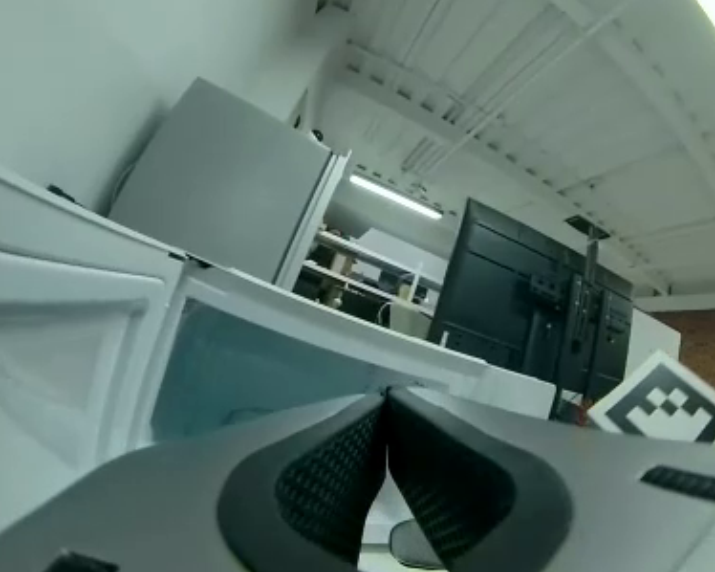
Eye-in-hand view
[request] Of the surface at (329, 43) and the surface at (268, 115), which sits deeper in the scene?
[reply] the surface at (329, 43)
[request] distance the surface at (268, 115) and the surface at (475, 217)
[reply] roughly 0.95 m
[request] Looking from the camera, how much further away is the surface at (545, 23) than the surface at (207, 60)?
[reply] roughly 0.30 m
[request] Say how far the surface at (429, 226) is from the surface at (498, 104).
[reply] roughly 2.25 m
